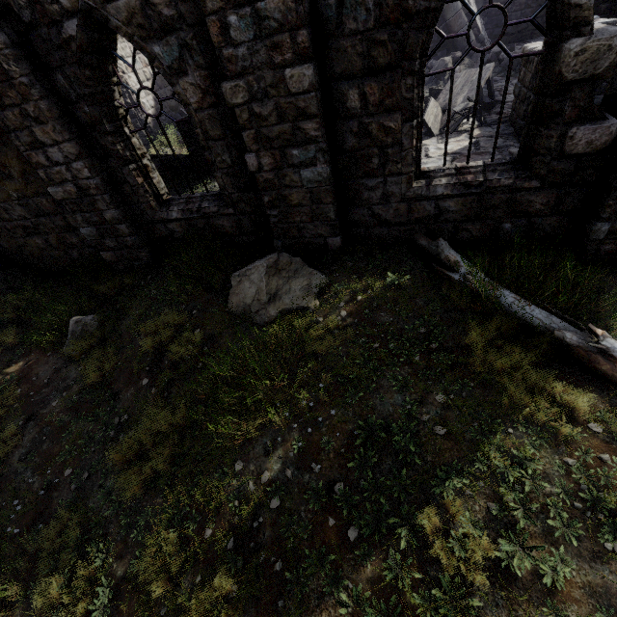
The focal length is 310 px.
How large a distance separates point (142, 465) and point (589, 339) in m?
5.98

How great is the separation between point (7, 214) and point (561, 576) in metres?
11.8

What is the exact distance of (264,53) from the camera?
13.4 ft

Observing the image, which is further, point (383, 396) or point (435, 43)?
point (435, 43)

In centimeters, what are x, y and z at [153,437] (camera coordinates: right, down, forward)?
(-218, 181, 435)

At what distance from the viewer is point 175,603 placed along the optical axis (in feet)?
10.4

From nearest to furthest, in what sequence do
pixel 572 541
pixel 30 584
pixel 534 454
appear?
pixel 572 541
pixel 534 454
pixel 30 584

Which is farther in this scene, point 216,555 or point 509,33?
point 509,33

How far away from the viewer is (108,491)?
4270 mm

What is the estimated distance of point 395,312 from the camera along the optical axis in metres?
4.75

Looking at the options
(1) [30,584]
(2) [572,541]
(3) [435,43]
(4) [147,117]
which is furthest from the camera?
(3) [435,43]

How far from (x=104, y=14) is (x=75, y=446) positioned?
651 cm

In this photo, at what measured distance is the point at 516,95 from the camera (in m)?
8.45

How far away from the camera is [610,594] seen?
7.84ft

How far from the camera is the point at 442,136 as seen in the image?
9.48 metres

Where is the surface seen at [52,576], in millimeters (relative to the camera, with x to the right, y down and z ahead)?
(-3217, 3362, 3877)

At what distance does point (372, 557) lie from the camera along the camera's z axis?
2814mm

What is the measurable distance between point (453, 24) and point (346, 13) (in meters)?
14.2

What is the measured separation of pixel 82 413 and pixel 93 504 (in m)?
1.85

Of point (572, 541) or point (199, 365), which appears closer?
point (572, 541)

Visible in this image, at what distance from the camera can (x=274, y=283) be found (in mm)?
5402

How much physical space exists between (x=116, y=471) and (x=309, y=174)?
5210 millimetres

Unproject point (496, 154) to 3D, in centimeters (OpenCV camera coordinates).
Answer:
(480, -392, 786)
